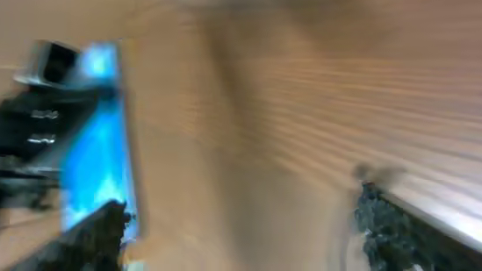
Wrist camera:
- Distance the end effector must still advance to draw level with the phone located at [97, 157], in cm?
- about 11.5 cm
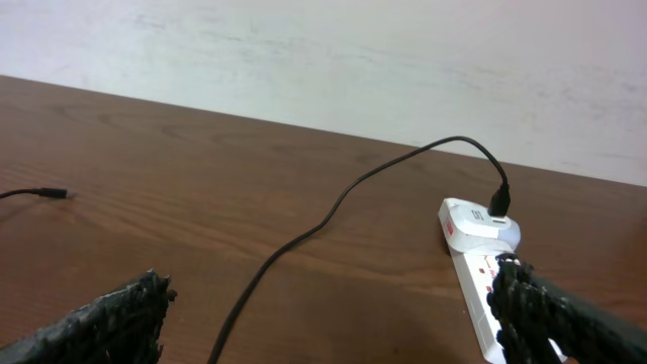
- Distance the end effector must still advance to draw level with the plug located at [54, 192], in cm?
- about 26.0 cm
